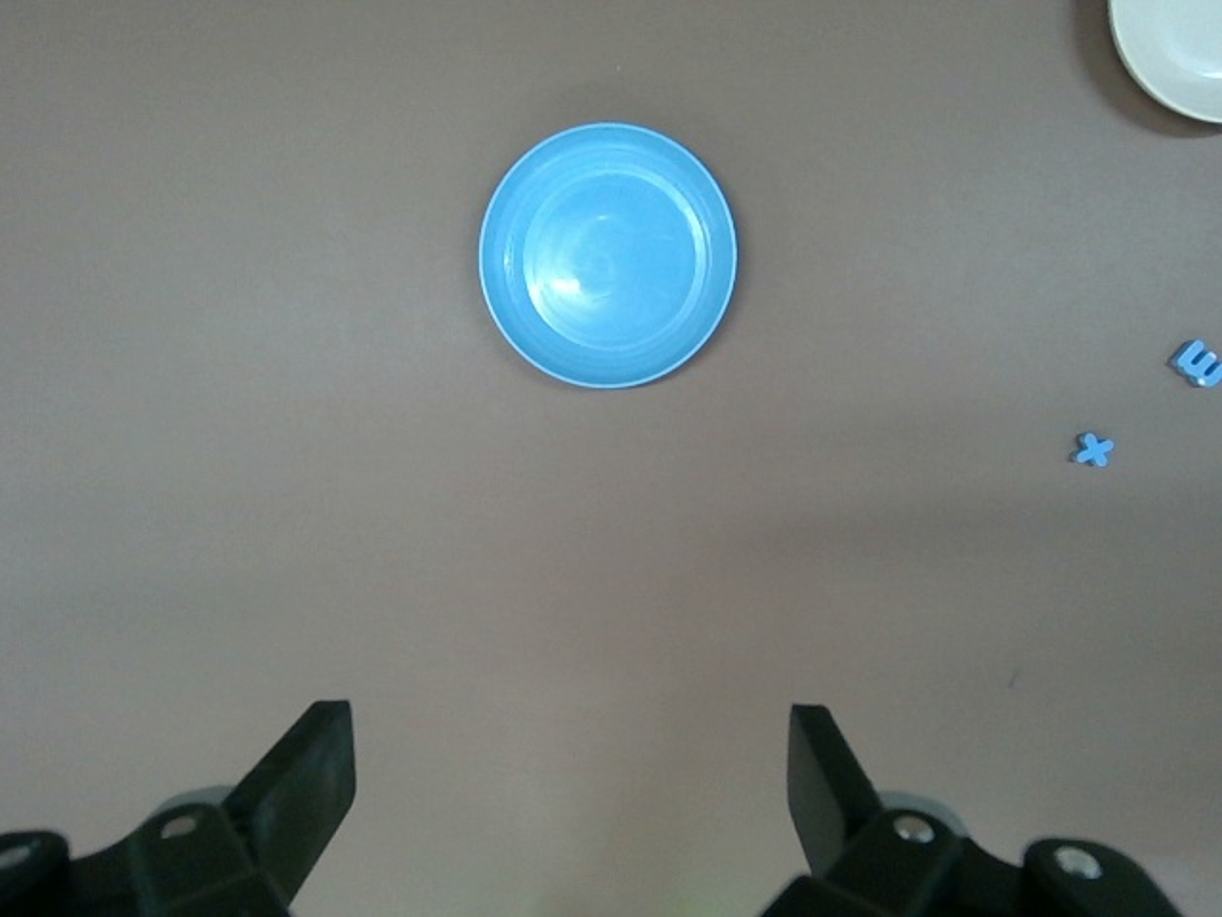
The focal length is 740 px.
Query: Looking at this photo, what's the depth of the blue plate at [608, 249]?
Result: 0.59m
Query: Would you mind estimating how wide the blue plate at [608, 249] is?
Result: 0.20m
